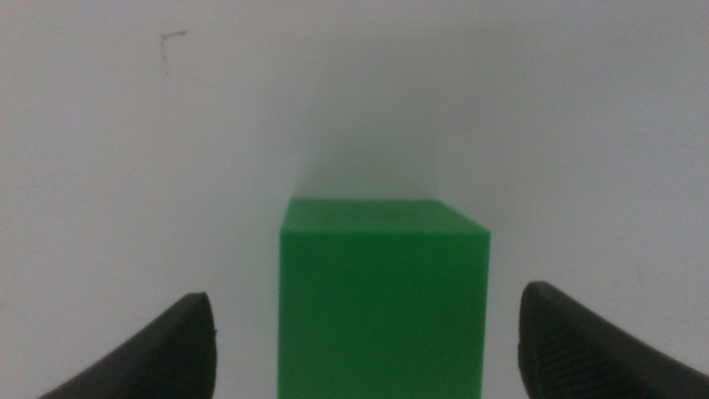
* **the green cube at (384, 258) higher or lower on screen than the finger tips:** higher
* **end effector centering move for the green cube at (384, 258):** 0.4 cm right; 0.8 cm up
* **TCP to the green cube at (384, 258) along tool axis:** 2.1 cm
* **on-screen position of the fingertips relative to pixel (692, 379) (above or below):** above
